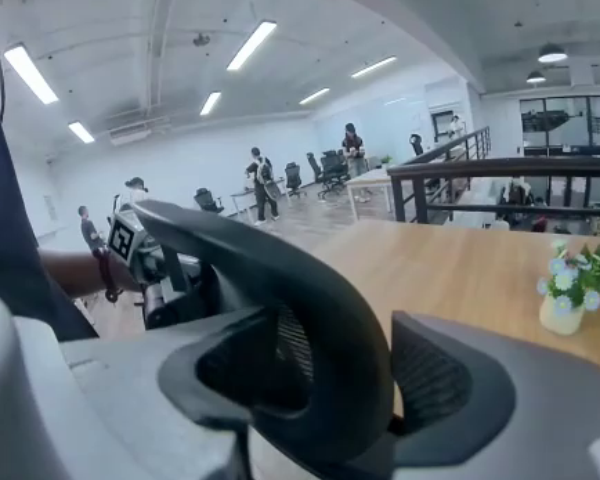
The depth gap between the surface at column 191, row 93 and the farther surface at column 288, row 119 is 4.7ft.
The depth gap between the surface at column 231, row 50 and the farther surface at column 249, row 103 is 7.5ft.
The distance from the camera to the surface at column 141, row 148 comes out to 14.9ft.
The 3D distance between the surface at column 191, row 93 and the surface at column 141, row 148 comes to 6.3ft.
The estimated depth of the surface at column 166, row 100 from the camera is 13.9ft.
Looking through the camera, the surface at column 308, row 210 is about 15.1ft away.
